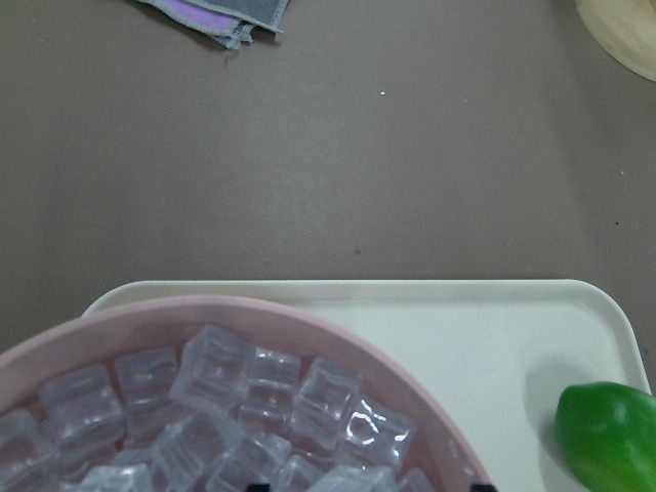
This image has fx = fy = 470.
Q: Teleop here, how wide is the ice at (210, 383) so I can set the jaws?
Options: 0.039 m | 0.025 m
A: 0.025 m
Q: How far does the camera sit from the bowl at (106, 335)?
Options: 0.074 m | 0.109 m | 0.160 m | 0.235 m
A: 0.160 m
Q: How far from the camera would you say the ice at (210, 383) is?
Options: 0.034 m | 0.058 m | 0.168 m | 0.098 m
A: 0.168 m
